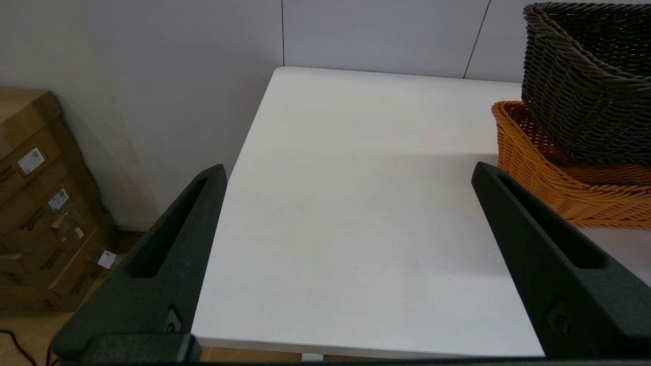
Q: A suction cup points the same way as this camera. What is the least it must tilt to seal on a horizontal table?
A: about 49°
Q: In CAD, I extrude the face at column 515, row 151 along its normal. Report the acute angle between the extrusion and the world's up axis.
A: about 70°
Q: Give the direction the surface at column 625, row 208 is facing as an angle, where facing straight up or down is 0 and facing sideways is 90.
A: about 74°
